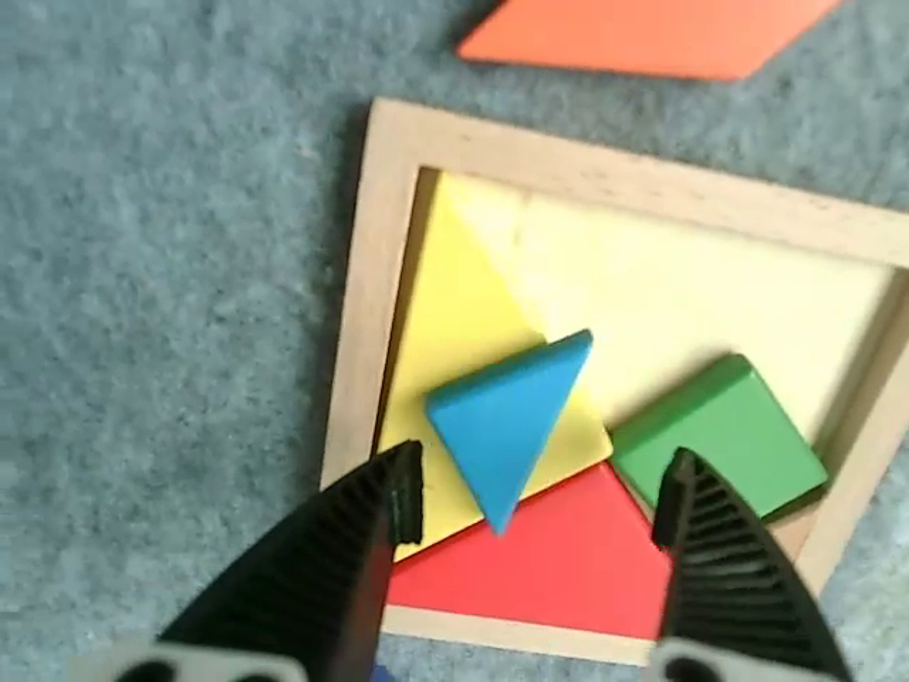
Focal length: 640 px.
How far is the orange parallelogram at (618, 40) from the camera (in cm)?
10.4
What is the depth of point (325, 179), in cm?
12.0
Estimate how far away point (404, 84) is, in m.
0.11
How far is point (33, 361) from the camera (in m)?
0.13
